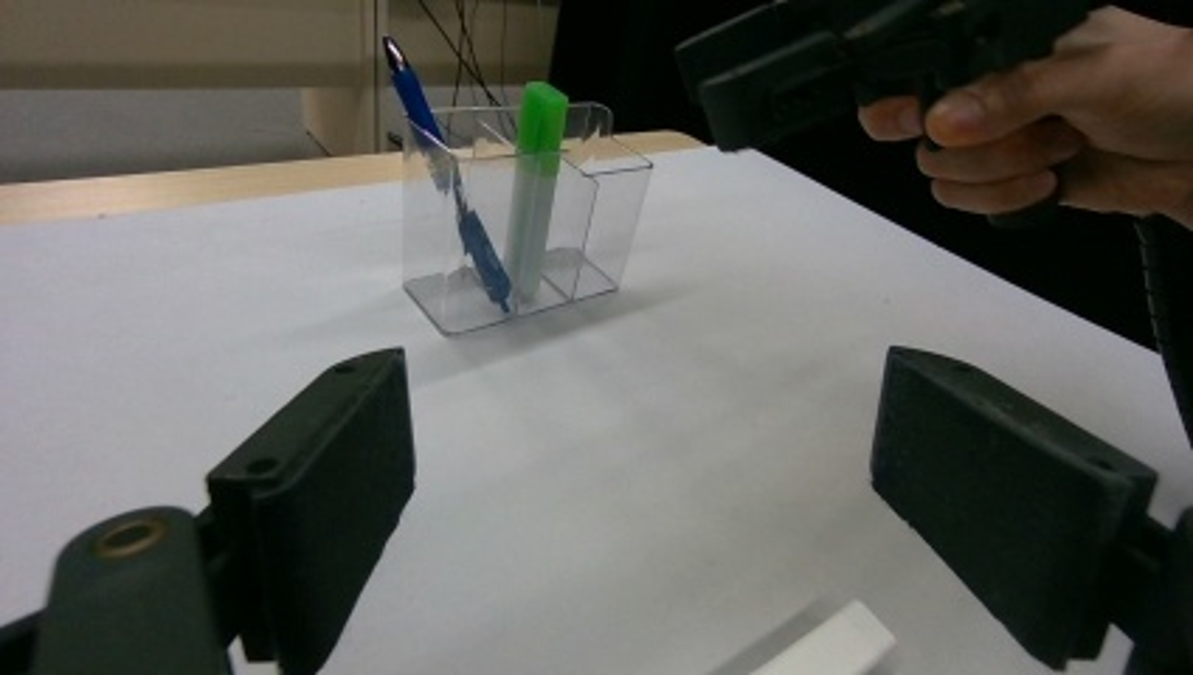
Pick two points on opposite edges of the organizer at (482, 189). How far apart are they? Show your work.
True span ≈ 13.2 cm
Edges: (405, 222), (638, 216)
Span in the image = √((638 − 405)² + (222 − 216)²) = 233 px
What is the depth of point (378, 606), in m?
0.208
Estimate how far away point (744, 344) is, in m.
0.380
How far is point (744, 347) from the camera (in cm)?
37.8
